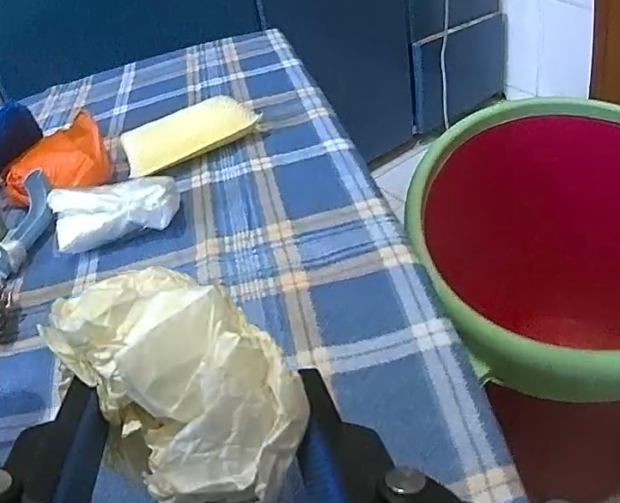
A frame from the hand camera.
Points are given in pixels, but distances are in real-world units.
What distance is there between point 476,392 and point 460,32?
123.2 centimetres or so.
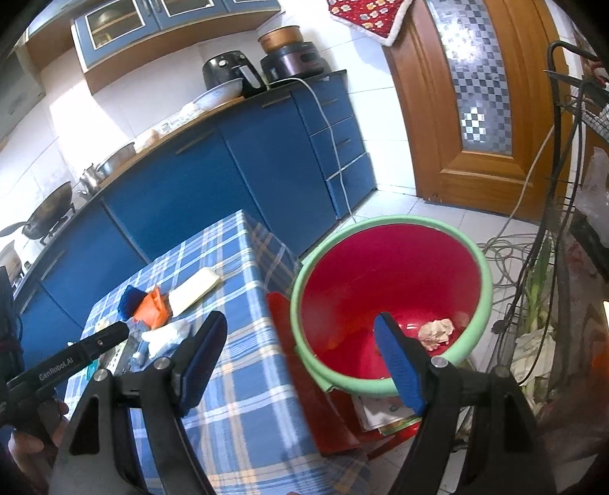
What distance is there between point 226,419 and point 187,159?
76.1 centimetres or so.
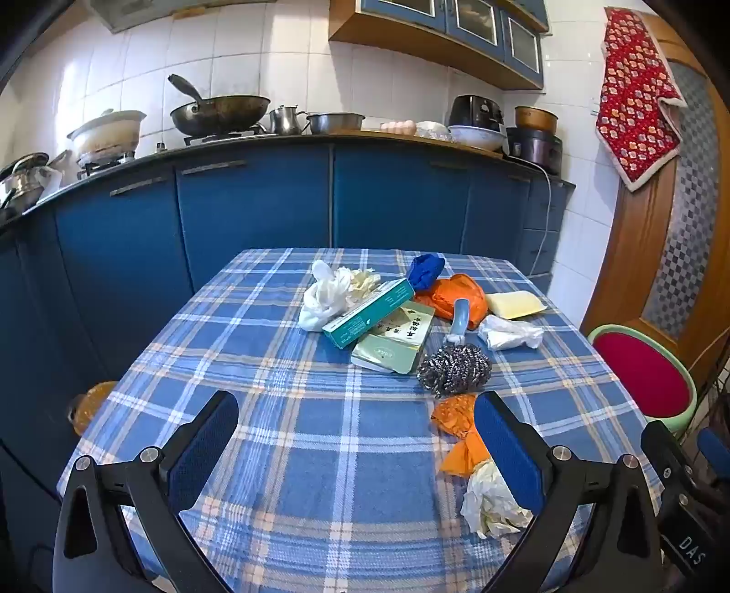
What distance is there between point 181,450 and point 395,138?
76.4 centimetres or so.
